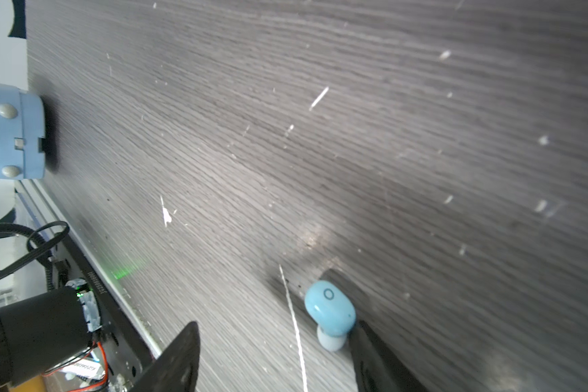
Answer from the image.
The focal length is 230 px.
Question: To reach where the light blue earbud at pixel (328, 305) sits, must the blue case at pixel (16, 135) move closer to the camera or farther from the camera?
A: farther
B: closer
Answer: B

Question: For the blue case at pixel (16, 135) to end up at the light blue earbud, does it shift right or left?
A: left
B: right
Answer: B

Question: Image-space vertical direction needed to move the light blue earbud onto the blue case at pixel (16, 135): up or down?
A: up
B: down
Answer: A

